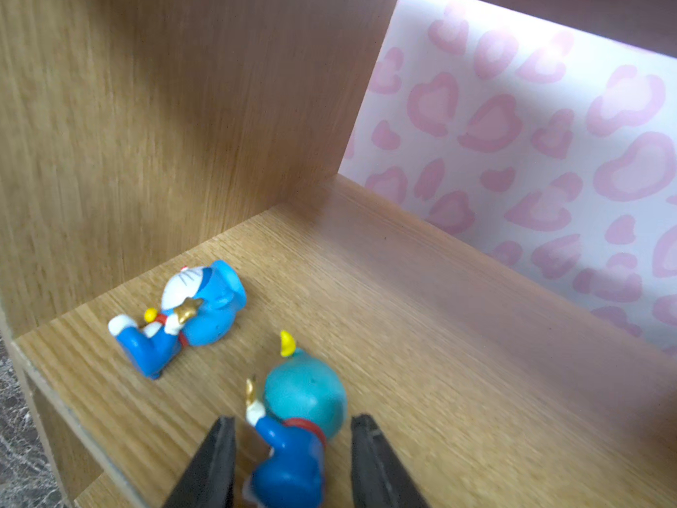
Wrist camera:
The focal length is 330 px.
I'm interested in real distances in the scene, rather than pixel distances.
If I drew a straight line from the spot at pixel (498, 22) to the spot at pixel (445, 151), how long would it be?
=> 12.8 centimeters.
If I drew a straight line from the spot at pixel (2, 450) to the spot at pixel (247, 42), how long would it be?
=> 29.9 centimeters.
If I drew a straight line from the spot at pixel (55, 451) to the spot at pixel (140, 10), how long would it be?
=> 19.4 centimeters.
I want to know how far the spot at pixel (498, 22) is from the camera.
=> 36.4 centimeters.
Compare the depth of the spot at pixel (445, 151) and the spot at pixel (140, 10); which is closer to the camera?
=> The spot at pixel (140, 10).
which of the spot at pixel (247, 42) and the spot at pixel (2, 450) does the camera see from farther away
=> The spot at pixel (2, 450).
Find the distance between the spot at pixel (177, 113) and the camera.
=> 12.0 centimeters.
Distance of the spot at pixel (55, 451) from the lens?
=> 15.1 centimeters.
